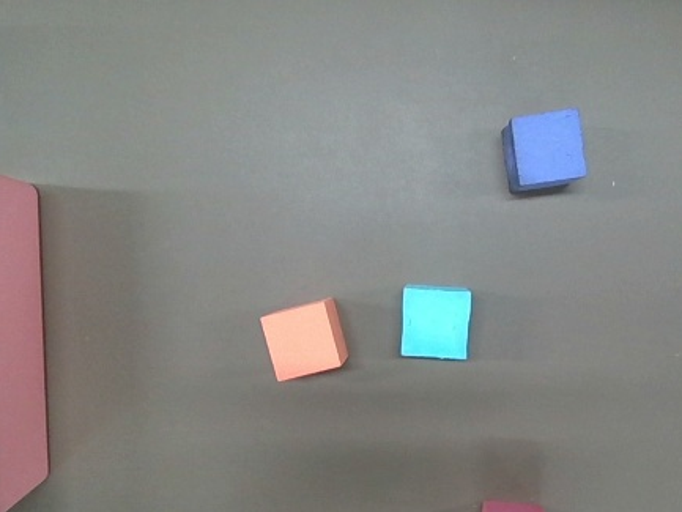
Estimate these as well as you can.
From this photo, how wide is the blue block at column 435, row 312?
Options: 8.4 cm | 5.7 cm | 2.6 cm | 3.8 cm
5.7 cm
